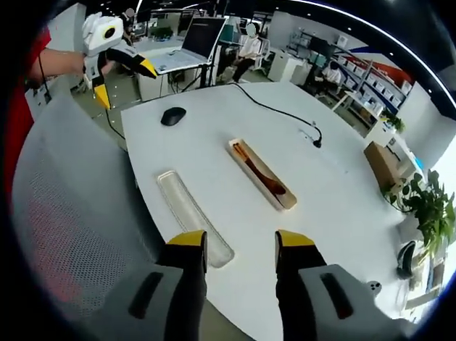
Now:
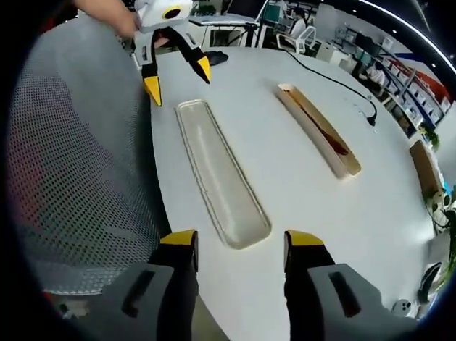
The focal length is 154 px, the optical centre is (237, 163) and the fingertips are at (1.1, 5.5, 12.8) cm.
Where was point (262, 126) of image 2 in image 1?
[219, 185]
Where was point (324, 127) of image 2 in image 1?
[266, 174]
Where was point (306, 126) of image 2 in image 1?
[251, 177]
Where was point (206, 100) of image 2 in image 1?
[176, 170]
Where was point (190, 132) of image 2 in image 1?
[172, 200]
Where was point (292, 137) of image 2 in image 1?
[241, 189]
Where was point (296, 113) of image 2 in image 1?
[244, 167]
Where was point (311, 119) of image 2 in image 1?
[254, 171]
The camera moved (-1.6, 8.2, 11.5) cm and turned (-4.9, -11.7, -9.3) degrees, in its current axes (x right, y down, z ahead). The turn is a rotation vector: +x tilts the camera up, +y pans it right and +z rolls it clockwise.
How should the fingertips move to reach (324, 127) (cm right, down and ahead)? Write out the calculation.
Match in image 1: (266, 174)
Lens distortion: too large to triangulate
Depth by eye ≈ 25.6 cm
Right of the camera ≈ 16.8 cm
Down from the camera ≈ -7.0 cm
Offset = (right, down, depth) - fingertips = (16.8, -7.0, 25.6) - (1.1, 5.5, 12.8) = (15.7, -12.5, 12.8) cm
Between the fingers? no
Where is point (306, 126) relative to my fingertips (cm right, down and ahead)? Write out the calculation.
Match in image 1: (251, 177)
Lens distortion: too large to triangulate
Depth by eye ≈ 25.5 cm
Right of the camera ≈ 12.6 cm
Down from the camera ≈ -6.9 cm
Offset = (right, down, depth) - fingertips = (12.6, -6.9, 25.5) - (1.1, 5.5, 12.8) = (11.5, -12.4, 12.7) cm
Between the fingers? no
